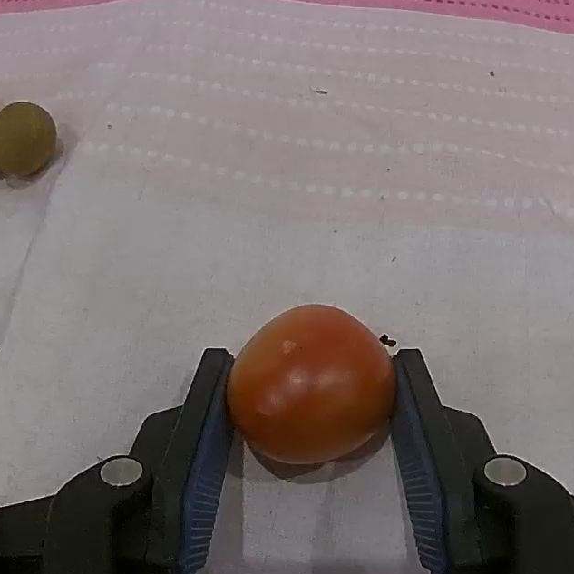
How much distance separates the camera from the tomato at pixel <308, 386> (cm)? 10.0 cm
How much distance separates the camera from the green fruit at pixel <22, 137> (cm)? 16.1 cm
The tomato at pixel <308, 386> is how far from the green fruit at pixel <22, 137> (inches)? 4.9 in
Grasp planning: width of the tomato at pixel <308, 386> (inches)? 1.3 in
